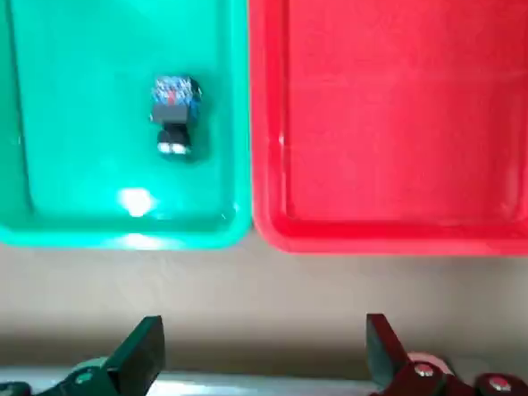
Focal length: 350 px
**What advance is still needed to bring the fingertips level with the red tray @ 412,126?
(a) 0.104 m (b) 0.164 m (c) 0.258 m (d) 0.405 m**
(b) 0.164 m

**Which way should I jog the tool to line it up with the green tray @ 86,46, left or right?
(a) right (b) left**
(b) left

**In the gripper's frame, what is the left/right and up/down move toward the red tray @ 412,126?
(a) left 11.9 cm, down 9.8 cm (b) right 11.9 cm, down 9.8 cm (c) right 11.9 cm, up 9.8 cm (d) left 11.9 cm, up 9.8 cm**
(c) right 11.9 cm, up 9.8 cm

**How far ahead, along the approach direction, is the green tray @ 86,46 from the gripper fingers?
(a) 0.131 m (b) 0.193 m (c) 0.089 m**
(b) 0.193 m

